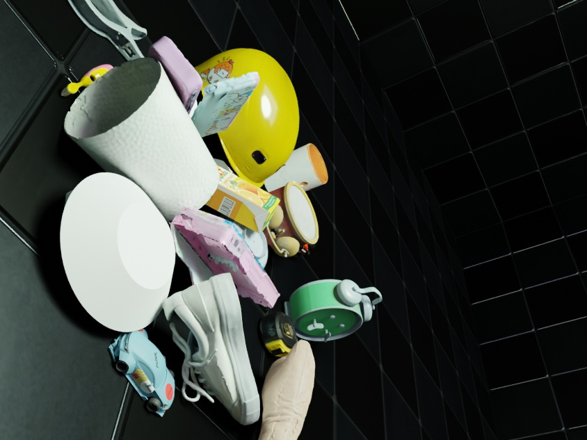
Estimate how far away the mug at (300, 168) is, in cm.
124.2
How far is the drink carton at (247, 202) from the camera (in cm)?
96.5
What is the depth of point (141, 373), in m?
0.690
